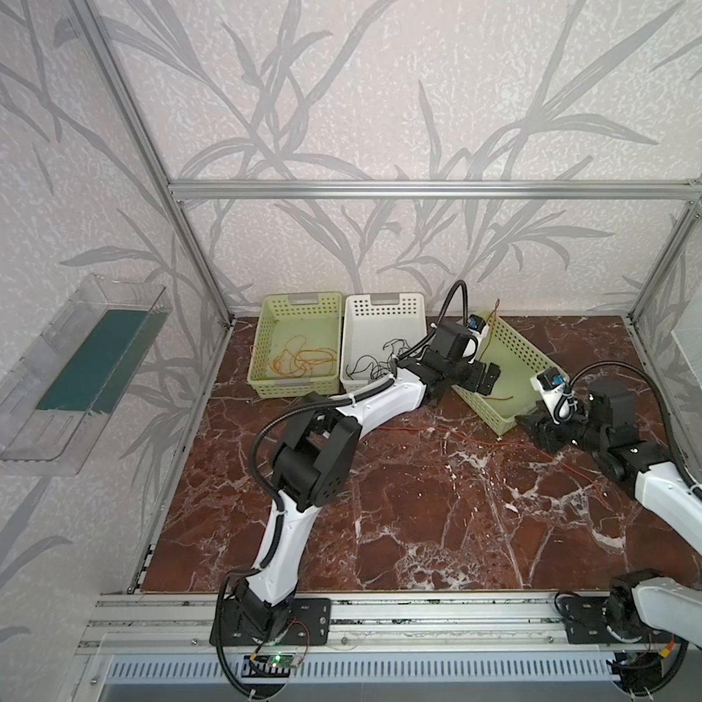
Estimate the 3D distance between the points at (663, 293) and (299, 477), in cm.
107.8
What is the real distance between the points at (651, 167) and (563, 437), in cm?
65.1
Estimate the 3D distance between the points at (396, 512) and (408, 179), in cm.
72.3
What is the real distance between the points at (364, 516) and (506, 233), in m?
0.748
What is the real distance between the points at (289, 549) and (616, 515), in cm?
65.4
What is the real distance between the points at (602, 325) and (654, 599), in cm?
77.3
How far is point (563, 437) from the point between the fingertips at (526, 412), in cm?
11.8
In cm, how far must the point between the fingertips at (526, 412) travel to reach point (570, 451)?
20.3
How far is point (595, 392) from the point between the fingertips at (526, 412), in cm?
20.4
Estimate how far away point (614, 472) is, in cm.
61.4
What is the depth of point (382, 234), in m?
1.085
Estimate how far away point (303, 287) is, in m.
1.219
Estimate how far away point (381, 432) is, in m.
0.995
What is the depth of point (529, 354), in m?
1.080
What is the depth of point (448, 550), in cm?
83.3
